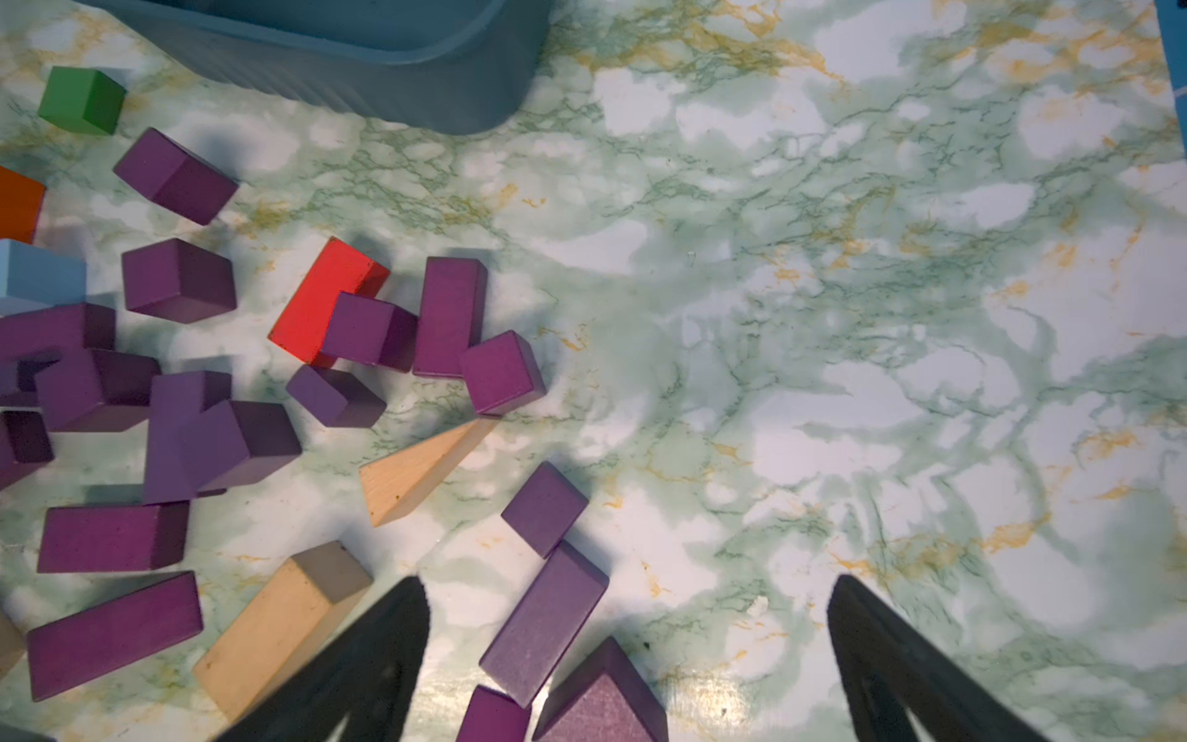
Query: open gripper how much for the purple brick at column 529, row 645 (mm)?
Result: 29 mm
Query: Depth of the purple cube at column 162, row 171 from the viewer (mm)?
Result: 213 mm
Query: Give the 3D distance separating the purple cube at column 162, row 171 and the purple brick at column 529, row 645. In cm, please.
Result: 28.9 cm
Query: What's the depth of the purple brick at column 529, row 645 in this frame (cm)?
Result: 19.0 cm
